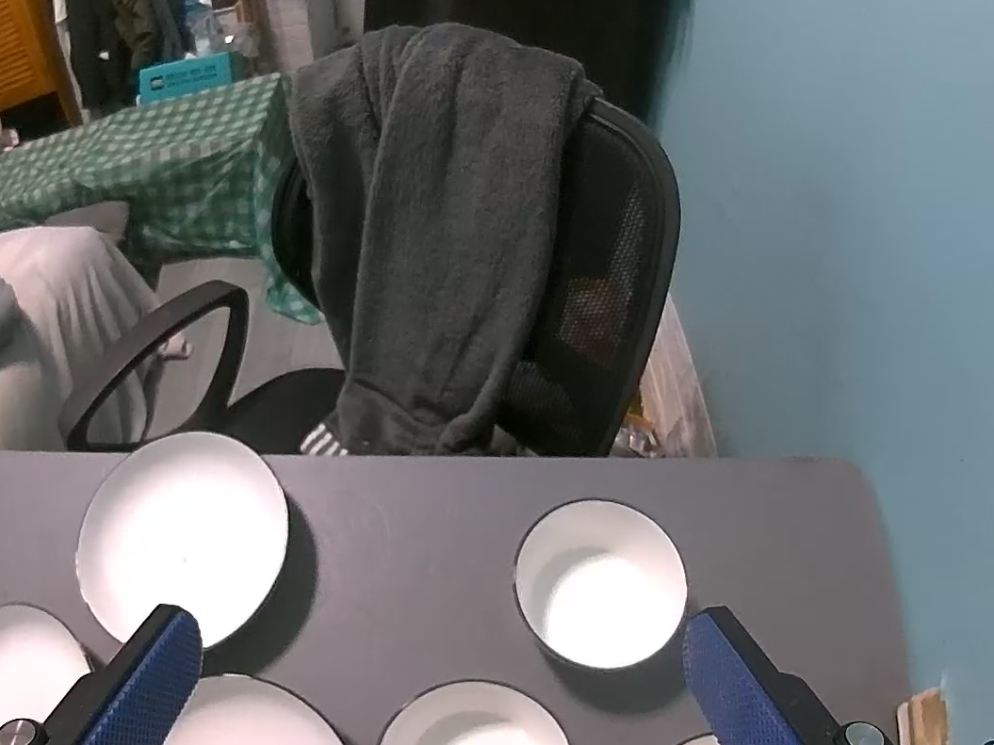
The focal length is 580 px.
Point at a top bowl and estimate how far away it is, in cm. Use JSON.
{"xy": [602, 587], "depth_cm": 36.1}
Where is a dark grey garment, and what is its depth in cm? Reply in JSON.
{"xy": [430, 136], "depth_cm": 42.3}
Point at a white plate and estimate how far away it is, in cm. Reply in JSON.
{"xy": [188, 523], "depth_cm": 38.4}
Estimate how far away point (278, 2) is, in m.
1.647
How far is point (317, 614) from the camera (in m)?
0.370
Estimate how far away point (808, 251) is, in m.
0.477
